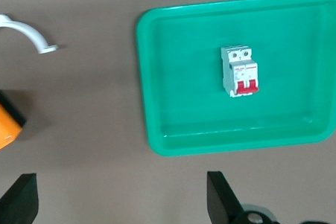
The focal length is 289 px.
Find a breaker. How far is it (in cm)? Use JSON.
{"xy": [239, 71], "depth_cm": 42.7}
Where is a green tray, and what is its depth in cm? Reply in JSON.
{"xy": [154, 116], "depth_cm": 49.6}
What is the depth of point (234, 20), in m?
0.467
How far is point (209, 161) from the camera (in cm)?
55.5
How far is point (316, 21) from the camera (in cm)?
46.8
